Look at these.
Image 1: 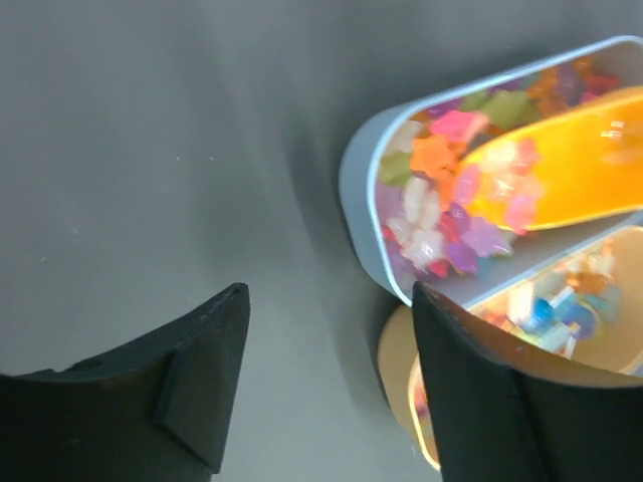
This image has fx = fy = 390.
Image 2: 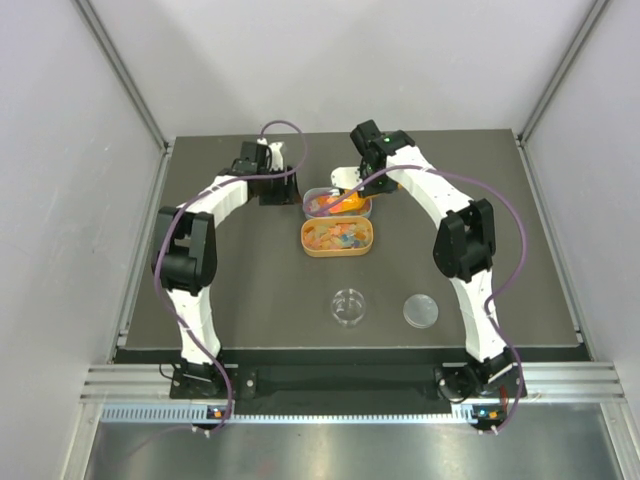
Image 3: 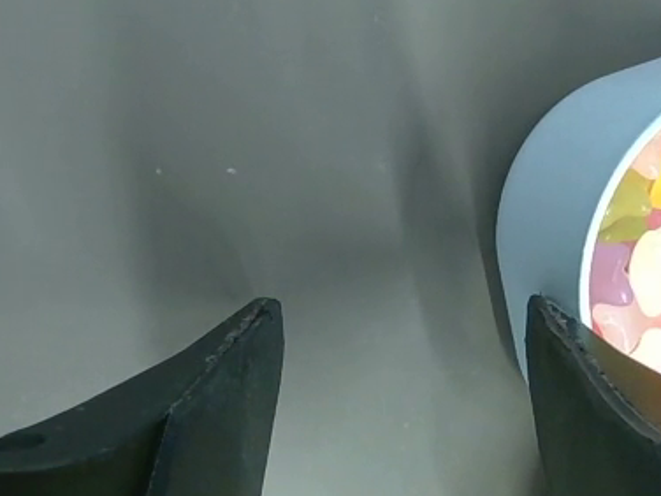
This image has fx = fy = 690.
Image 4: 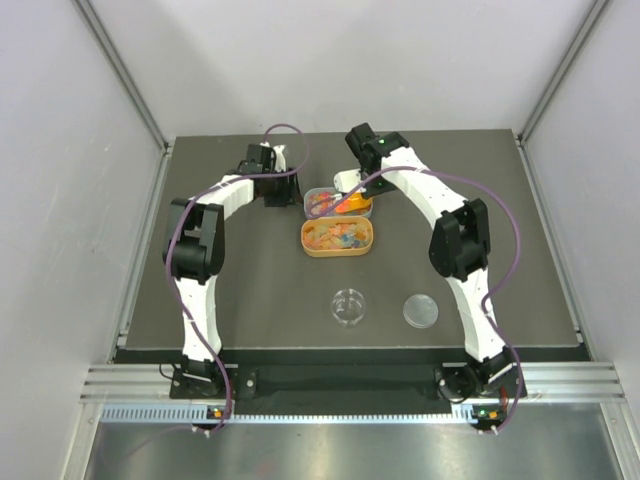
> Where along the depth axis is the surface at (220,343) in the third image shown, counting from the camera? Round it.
12 centimetres
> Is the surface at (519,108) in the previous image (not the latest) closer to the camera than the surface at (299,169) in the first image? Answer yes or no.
yes
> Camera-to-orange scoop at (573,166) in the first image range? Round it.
21 centimetres
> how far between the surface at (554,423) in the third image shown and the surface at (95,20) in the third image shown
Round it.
11 centimetres
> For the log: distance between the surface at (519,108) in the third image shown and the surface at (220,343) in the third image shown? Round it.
9 centimetres
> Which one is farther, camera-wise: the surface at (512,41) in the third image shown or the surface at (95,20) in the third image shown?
the surface at (512,41) in the third image shown
